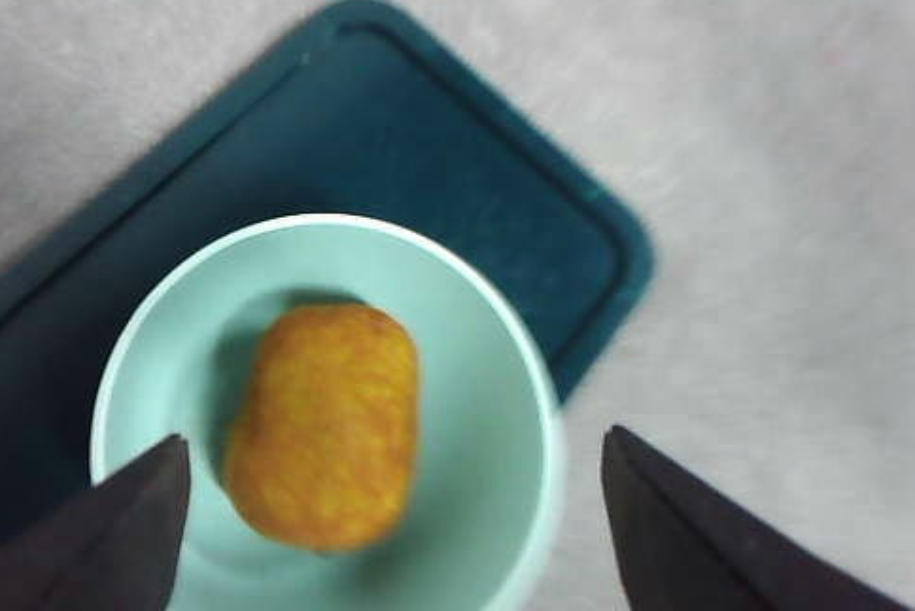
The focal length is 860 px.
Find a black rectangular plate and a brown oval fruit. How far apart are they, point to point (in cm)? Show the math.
Black rectangular plate: at (358, 116), depth ≈ 32.4 cm
Brown oval fruit: at (320, 447), depth ≈ 23.6 cm
Gap across the image ≈ 10.5 cm
Depth gap = 32.4 - 23.6 = 8.8 cm
Distance = sqrt(gap across the image^2 + depth gap^2) = sqrt(10.5^2 + 8.8^2) = 13.7 cm
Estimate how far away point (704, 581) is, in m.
0.089
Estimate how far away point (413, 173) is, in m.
0.321
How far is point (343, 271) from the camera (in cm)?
26.8
